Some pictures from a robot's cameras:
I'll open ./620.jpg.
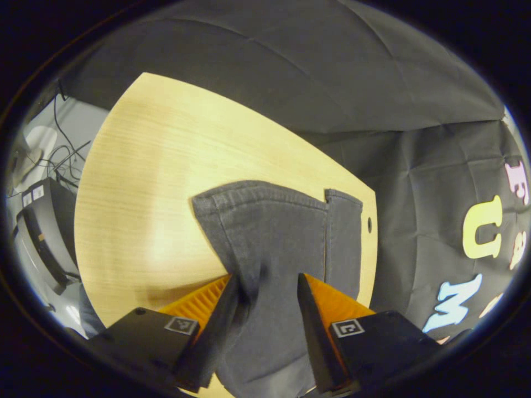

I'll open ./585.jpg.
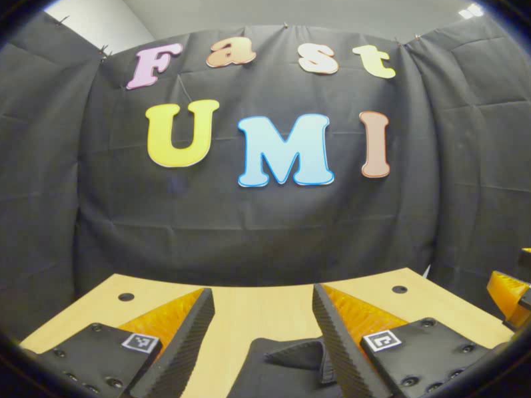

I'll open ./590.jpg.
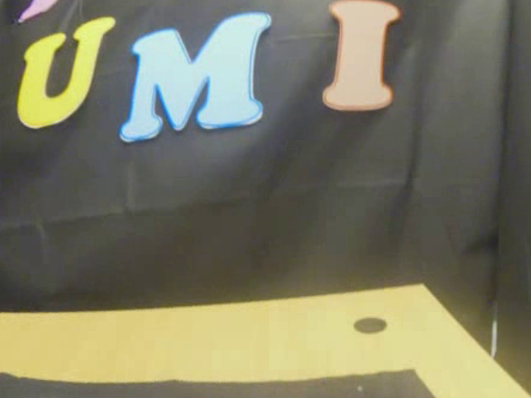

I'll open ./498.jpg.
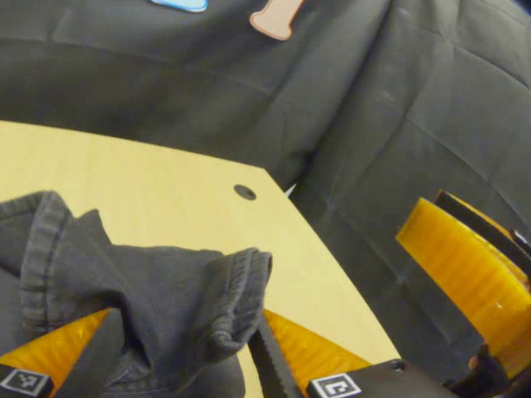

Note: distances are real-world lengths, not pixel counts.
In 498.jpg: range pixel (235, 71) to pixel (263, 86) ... 9.3 cm
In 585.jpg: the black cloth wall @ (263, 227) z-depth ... 81.4 cm
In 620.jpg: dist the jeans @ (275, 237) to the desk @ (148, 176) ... 15.4 cm
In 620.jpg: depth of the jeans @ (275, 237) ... 20.4 cm
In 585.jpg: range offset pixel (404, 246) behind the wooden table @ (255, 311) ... 23.2 cm
